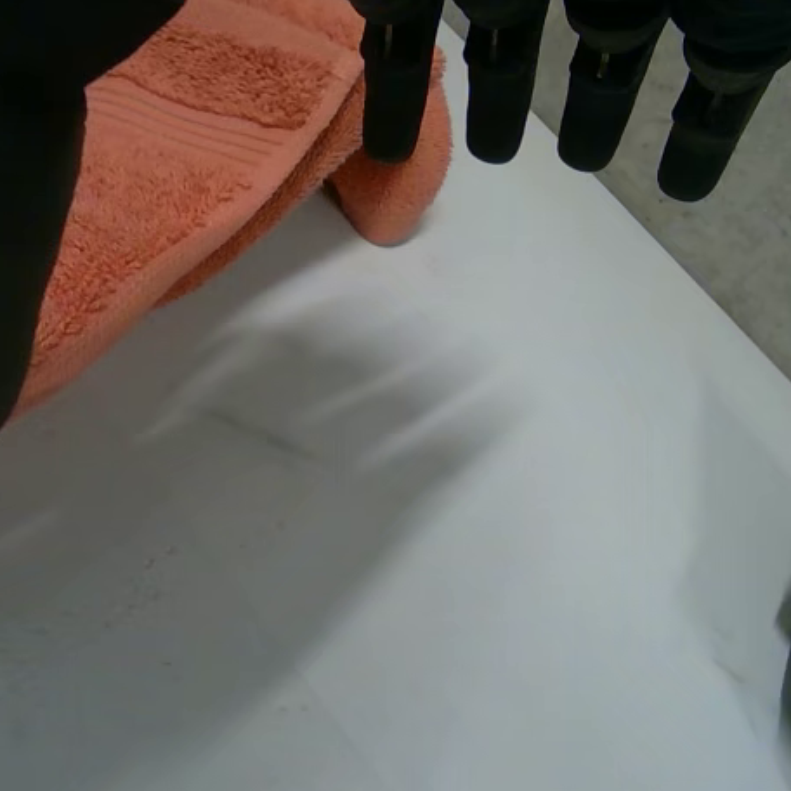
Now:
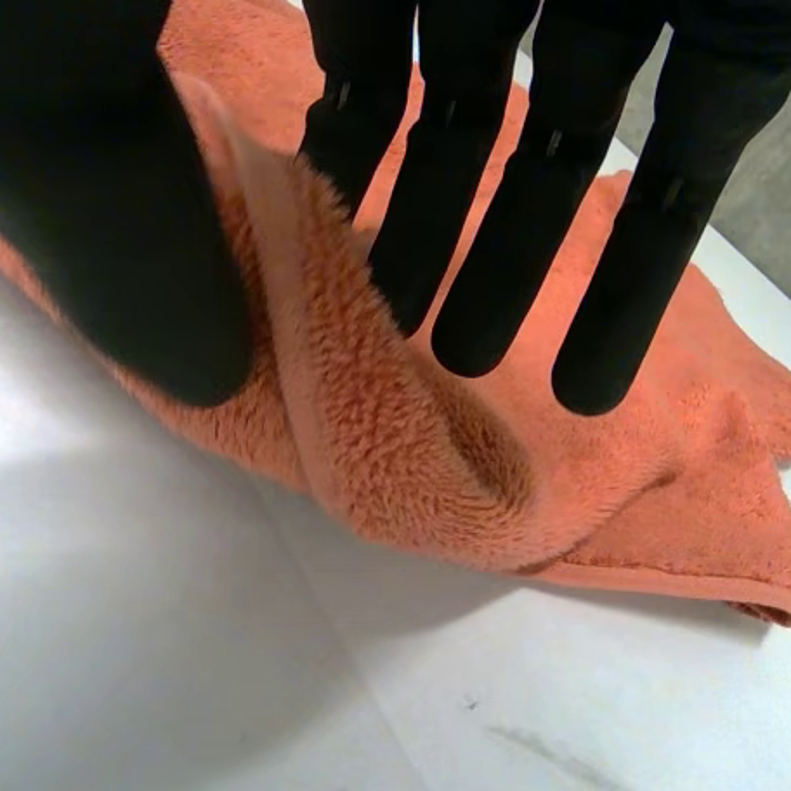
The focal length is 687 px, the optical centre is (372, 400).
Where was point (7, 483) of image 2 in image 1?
out of view
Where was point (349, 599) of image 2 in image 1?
hidden
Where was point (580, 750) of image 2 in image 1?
[270, 427]
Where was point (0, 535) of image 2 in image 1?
out of view
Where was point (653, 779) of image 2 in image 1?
[333, 449]
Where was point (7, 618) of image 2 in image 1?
out of view
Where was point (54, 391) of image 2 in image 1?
out of view
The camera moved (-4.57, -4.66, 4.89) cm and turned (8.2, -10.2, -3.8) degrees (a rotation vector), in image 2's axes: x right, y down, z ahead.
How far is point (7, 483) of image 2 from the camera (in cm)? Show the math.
In image 1: out of view, so can't triangulate
Depth ≈ 14.6 cm
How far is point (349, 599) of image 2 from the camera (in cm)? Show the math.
In image 1: hidden, so can't triangulate
Depth ≈ 16.2 cm
